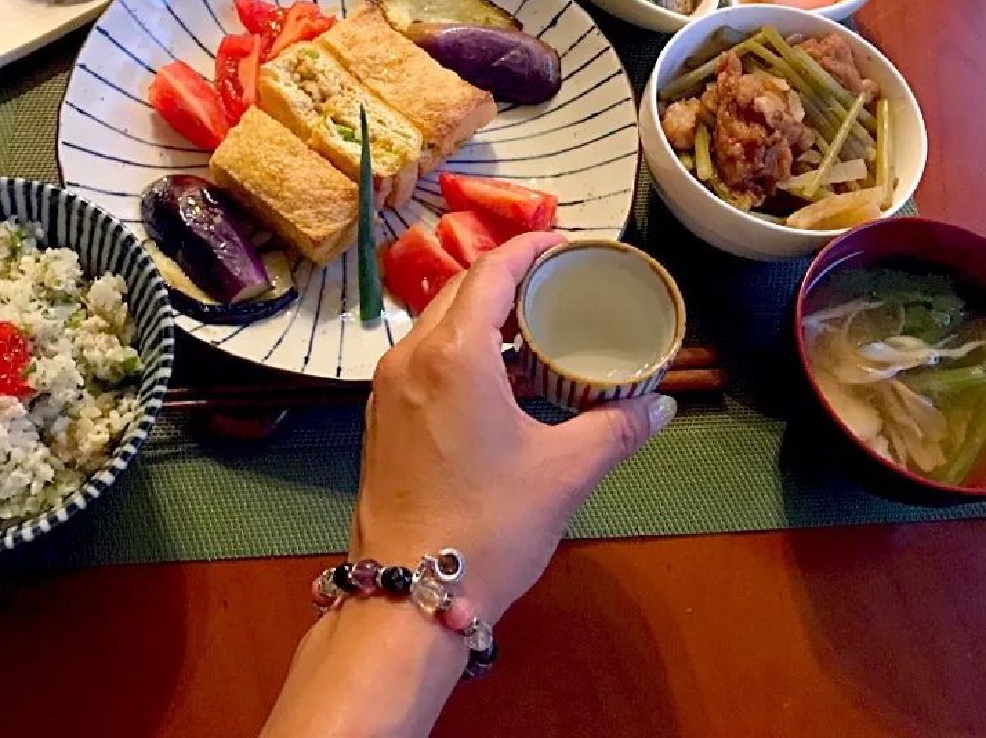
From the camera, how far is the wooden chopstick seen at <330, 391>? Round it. Approximately 18 inches.
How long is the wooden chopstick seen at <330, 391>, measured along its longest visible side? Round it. 8 inches.
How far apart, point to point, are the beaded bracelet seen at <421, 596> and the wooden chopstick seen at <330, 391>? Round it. Roughly 5 inches in a straight line.
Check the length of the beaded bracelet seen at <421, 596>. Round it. That's around 2 inches.
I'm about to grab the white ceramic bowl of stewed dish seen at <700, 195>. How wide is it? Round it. Just about 4 inches.
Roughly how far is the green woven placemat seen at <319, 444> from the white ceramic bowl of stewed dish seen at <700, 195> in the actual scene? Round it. Roughly 7 inches.
